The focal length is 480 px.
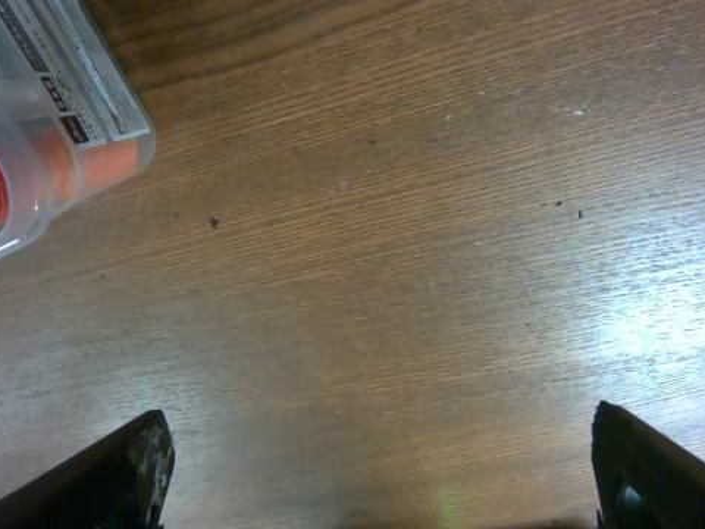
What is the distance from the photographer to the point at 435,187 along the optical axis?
0.221 m

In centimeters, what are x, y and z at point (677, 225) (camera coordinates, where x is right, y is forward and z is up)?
(15.1, 21.5, 1.8)

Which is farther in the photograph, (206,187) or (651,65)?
(206,187)

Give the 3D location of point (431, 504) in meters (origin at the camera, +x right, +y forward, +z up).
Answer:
(0.049, 0.295, -0.149)

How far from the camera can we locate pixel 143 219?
0.798ft

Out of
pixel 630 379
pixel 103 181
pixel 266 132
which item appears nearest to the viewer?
pixel 103 181

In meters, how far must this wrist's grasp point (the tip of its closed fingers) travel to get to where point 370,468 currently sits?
0.213

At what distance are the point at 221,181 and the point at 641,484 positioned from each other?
205 mm

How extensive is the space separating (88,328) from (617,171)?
0.286 meters

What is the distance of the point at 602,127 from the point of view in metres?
0.203

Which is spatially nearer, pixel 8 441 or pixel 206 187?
pixel 206 187

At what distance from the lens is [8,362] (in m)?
0.288

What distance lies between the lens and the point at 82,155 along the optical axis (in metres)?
0.167

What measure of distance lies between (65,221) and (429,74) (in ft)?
0.644

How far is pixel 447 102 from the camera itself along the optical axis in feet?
0.678

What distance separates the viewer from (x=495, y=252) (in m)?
0.230

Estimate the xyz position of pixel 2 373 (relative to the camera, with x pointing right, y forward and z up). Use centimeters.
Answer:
(-21.2, 29.2, -6.7)

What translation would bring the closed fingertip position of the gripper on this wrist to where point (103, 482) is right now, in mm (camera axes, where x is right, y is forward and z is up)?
(-41, -20, 1)

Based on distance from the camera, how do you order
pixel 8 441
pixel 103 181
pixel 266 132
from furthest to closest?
pixel 8 441, pixel 266 132, pixel 103 181

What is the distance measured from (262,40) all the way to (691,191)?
0.662 ft

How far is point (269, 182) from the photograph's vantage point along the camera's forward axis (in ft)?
0.751

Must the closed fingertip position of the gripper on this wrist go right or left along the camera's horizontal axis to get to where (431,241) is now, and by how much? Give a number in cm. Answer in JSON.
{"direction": "right", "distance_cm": 3.6}

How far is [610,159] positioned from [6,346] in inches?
13.43

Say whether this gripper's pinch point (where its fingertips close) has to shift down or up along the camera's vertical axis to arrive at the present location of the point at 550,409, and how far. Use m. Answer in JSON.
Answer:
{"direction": "down", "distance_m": 0.045}

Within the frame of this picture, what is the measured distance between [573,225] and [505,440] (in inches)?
5.11

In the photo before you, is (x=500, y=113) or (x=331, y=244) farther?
(x=331, y=244)

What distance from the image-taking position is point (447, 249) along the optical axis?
23.2cm
